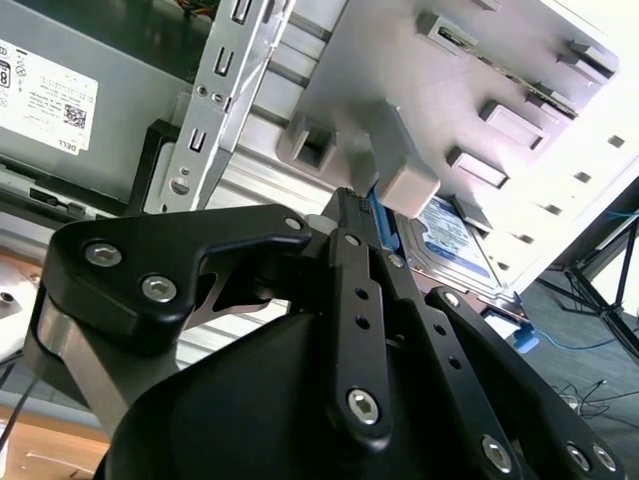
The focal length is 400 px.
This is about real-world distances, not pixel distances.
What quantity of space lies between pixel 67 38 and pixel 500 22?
29.0 cm

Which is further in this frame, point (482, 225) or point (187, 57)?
point (482, 225)

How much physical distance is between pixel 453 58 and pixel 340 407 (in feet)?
1.053

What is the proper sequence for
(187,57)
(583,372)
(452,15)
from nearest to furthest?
1. (187,57)
2. (452,15)
3. (583,372)

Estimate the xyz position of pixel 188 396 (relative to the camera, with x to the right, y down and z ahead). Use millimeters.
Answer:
(-20, 24, 60)

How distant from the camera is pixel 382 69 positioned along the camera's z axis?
320 mm

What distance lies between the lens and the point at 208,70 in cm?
16.4

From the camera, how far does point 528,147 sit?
0.345 m

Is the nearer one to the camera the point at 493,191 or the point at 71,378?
the point at 71,378

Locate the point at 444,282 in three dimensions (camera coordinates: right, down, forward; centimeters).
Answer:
(7.9, 2.8, 24.7)

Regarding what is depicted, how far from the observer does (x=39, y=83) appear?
182 millimetres

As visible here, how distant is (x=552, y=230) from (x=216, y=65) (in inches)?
15.10

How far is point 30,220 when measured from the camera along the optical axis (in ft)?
0.689

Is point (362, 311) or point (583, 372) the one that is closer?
point (362, 311)

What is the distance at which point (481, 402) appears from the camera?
76mm

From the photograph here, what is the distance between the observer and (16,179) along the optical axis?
199 mm

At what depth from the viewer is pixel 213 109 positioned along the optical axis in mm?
173

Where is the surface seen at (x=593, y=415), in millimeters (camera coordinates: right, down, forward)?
(1388, 895, 1971)

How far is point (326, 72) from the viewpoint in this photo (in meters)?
0.321

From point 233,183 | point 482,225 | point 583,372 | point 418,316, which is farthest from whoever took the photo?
point 583,372

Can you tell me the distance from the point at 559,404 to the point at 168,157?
0.587 ft

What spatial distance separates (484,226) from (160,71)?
291mm

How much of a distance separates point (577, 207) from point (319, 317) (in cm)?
40.3
